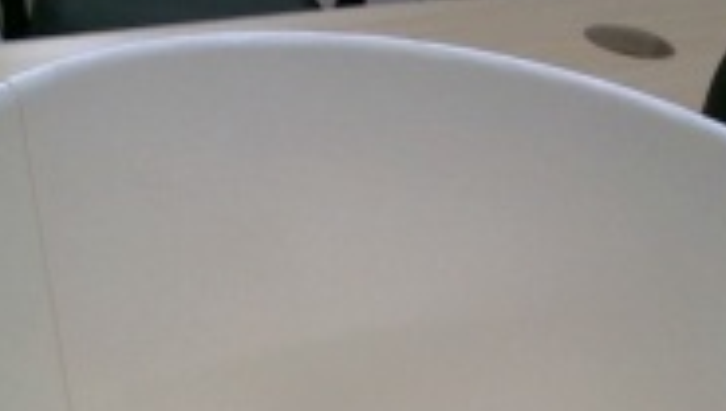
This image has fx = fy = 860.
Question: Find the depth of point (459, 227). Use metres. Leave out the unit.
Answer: 0.107

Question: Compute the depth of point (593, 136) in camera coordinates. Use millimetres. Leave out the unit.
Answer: 102

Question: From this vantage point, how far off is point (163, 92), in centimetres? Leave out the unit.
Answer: 9.6

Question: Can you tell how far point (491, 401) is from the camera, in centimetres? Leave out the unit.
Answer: 11.0

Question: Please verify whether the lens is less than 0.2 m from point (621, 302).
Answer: Yes.

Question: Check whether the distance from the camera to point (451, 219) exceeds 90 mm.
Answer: Yes.

